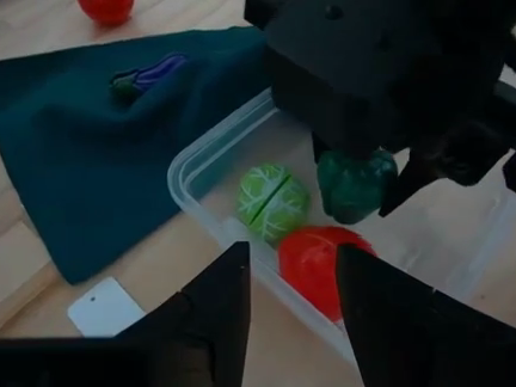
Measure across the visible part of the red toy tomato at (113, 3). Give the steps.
True size ~ 5.1 cm
Edge pixels: (78, 3), (133, 3)
Size in pixels = 133 - 78 = 55 px
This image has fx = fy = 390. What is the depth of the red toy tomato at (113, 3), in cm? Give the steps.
Distance = focal length * true size / size in pixels = 390 * 5.1 / 55 = 36.2 cm
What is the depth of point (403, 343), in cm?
6.8
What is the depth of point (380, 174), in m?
0.221
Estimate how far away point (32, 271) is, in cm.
25.8
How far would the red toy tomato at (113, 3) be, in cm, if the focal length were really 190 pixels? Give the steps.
Distance = focal length * true size / size in pixels = 190 * 5.1 / 55 = 17.6 cm
